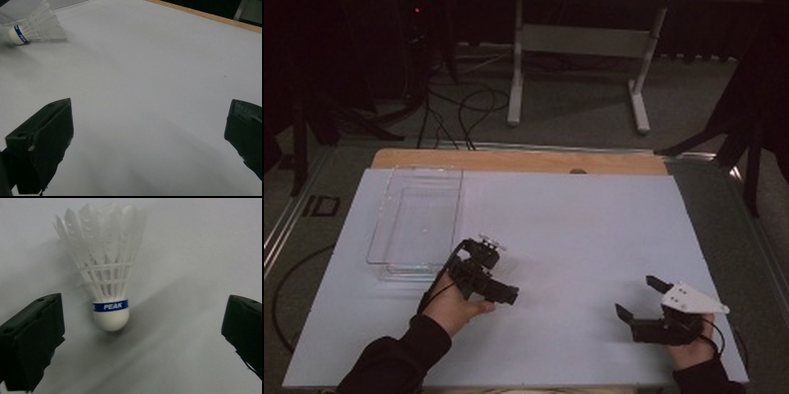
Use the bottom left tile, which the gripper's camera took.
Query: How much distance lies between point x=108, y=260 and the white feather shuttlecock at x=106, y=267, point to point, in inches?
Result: 0.2 in
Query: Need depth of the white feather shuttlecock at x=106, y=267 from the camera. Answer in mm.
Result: 118 mm
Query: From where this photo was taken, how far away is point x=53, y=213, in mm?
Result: 153 mm
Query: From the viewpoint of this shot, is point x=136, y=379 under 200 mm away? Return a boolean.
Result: True
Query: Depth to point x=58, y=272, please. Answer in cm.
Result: 14.6 cm
